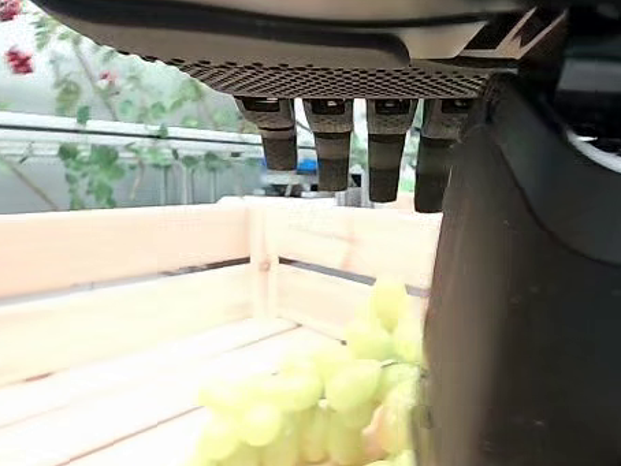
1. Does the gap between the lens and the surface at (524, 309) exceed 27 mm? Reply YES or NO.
YES
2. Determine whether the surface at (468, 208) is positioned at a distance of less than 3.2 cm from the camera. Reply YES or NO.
NO
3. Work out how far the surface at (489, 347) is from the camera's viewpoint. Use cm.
6.5 cm
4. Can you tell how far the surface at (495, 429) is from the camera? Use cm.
7.1 cm
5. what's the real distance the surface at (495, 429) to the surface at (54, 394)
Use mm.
340 mm
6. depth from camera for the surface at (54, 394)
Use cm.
32.2 cm
